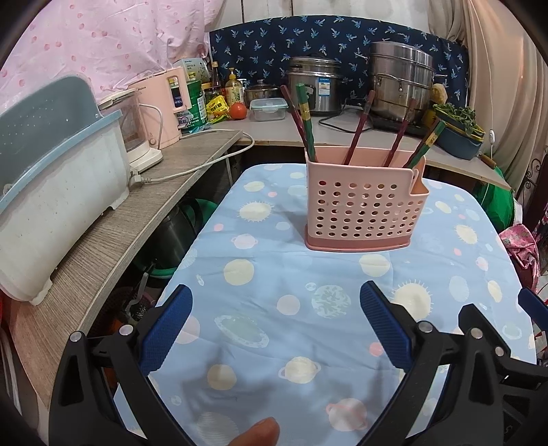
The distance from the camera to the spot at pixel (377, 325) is 8.1 cm.
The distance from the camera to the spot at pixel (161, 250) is 52.0 cm.
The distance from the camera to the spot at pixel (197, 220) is 66.5 cm.
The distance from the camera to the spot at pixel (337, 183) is 25.1 cm.
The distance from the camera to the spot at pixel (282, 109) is 72.8 cm.
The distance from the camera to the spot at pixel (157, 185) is 38.6 cm.
